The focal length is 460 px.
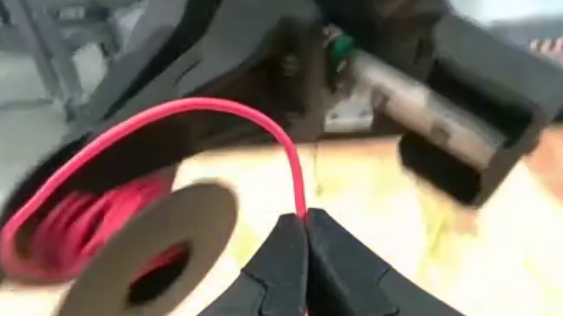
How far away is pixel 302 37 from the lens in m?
0.124

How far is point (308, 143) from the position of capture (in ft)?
1.633

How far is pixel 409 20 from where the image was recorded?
0.432ft

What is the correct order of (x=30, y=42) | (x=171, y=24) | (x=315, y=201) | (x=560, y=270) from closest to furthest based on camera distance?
(x=171, y=24) → (x=560, y=270) → (x=315, y=201) → (x=30, y=42)

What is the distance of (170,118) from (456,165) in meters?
0.088

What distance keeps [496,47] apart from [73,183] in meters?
0.119

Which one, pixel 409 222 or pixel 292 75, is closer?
pixel 292 75

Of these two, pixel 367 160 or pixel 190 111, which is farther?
pixel 367 160

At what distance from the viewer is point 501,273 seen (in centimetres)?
32.1

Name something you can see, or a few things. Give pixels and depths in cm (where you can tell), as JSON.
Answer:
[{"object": "reel", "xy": [138, 253], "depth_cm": 12.6}, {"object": "reddish-orange cord", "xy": [188, 104]}]

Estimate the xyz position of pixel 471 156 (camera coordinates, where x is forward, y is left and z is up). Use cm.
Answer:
(13.1, -5.4, 0.0)

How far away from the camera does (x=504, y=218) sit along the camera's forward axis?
0.364 m

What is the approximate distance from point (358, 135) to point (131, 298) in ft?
1.258

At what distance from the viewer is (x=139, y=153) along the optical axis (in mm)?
129

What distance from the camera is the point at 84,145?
12.4 cm

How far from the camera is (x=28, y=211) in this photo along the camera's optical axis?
0.116 metres

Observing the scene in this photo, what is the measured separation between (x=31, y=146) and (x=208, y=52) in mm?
2418

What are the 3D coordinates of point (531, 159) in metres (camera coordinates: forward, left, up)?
(0.423, -0.229, -0.001)
